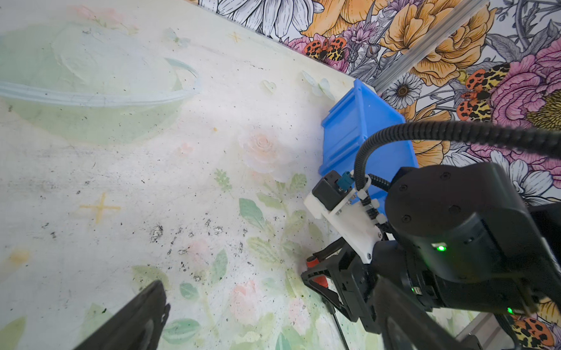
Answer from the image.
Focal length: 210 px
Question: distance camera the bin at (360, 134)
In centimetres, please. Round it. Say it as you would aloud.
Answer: thirty-six centimetres

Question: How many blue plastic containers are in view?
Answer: Just one

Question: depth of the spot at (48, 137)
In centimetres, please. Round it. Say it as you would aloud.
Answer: twenty-two centimetres

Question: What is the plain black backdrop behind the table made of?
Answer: It isn't plain black; it has a colourful floral pattern.

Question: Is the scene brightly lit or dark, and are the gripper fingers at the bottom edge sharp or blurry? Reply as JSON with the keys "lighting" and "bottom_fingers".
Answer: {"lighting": "bright", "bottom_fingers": "blurry"}

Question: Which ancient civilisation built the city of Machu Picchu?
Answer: The Inca

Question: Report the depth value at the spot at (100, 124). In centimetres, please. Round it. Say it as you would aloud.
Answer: twenty-five centimetres

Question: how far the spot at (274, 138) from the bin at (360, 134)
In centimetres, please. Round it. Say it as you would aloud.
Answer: fifteen centimetres

